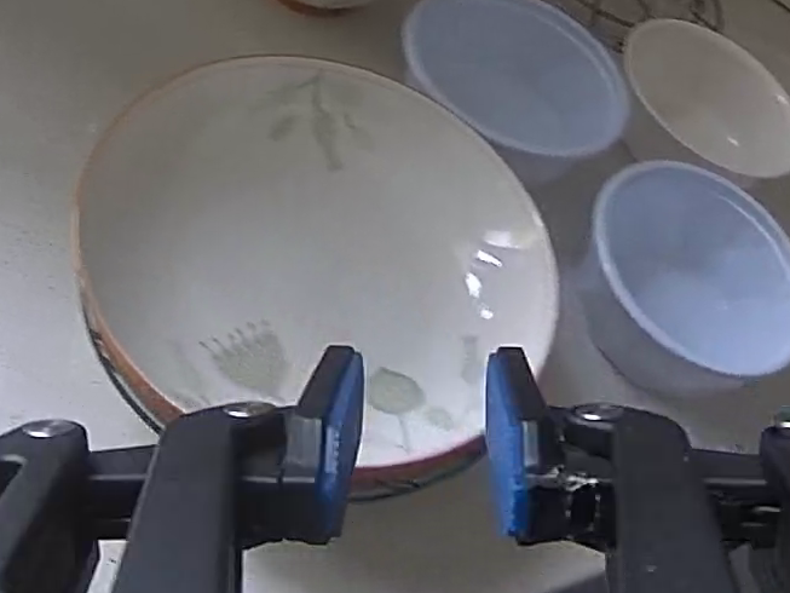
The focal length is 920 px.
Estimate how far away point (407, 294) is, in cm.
37.4
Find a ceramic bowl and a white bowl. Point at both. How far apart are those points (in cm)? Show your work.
Ceramic bowl: at (272, 209), depth: about 37.6 cm
White bowl: at (709, 105), depth: about 54.8 cm
Gap across the image: about 24.4 cm
Depth gap = 54.8 - 37.6 = 17.2 cm
Distance = sqrt(gap across the image^2 + depth gap^2) = sqrt(24.4^2 + 17.2^2) = 29.9 cm
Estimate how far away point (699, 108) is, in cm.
55.0
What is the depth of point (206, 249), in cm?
35.0
